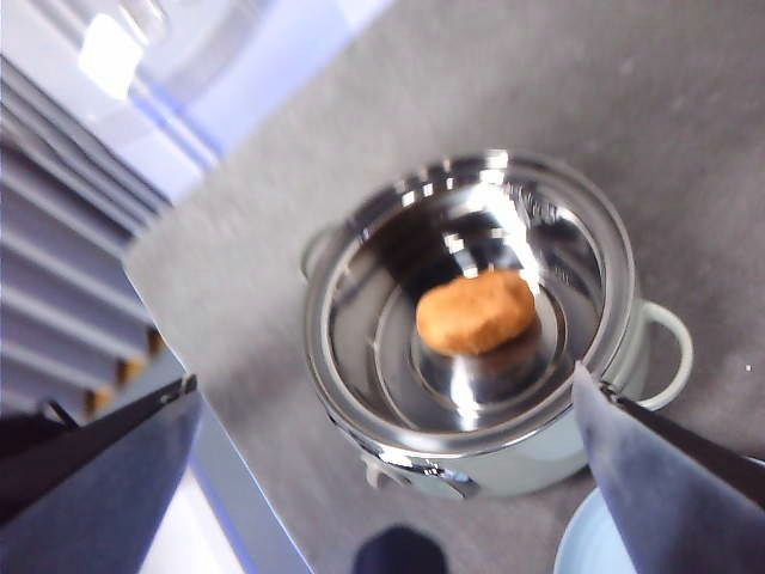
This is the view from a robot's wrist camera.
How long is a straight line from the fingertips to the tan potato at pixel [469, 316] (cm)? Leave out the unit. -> 26.8
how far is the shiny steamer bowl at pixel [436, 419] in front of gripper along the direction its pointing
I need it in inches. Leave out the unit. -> 10.0
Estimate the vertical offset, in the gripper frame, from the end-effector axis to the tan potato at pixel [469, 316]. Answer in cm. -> down 9.2
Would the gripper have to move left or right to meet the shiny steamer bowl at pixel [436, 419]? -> right
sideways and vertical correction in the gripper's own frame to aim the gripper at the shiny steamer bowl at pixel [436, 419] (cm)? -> right 3.7 / down 18.8
